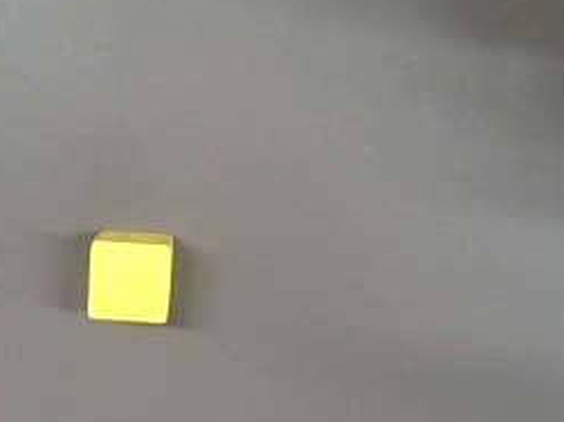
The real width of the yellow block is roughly 4.8 centimetres.
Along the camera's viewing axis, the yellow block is 53.1 centimetres out.
